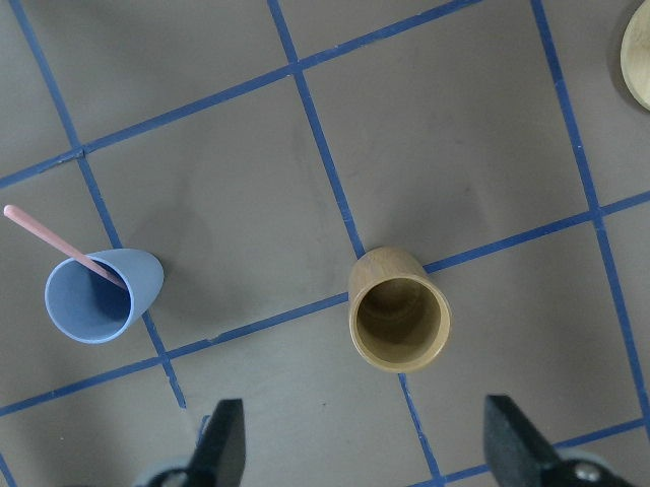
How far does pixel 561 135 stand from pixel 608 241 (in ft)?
0.397

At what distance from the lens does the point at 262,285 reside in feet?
1.657

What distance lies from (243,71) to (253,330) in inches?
10.60

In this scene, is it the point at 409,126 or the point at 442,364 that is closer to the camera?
the point at 409,126

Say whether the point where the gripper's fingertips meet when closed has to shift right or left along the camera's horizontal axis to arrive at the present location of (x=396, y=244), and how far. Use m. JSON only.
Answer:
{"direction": "right", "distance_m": 0.061}

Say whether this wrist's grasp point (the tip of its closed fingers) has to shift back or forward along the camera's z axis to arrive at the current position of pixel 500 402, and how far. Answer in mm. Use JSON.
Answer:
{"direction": "back", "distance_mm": 19}

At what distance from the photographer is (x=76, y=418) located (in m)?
0.545

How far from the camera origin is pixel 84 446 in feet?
1.809

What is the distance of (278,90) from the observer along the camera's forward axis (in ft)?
1.535

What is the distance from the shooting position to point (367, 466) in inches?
21.16

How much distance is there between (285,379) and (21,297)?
307mm

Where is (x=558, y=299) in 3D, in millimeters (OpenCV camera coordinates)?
(243, 57, 493)

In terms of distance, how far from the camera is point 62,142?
487 mm

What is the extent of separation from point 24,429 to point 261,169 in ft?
1.370

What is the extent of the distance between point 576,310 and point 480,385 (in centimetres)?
12.7

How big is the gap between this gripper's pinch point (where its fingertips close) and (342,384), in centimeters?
37.3

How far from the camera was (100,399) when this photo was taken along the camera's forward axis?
0.539 m

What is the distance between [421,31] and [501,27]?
75 mm

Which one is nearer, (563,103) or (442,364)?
(563,103)

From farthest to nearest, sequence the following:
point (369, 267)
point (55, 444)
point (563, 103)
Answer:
point (55, 444), point (563, 103), point (369, 267)

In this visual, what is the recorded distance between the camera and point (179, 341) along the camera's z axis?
52.1cm

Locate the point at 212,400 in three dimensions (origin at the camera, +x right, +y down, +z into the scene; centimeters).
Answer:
(-12.8, 17.5, 53.2)

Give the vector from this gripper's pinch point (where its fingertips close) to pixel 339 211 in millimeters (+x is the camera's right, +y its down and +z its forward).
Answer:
(2, -93, 327)

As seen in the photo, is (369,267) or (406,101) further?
(406,101)

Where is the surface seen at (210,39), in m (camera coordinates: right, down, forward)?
(-0.113, -0.203, 0.462)

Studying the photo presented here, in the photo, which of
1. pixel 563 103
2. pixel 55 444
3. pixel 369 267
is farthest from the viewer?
pixel 55 444

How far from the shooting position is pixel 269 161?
48.1 centimetres
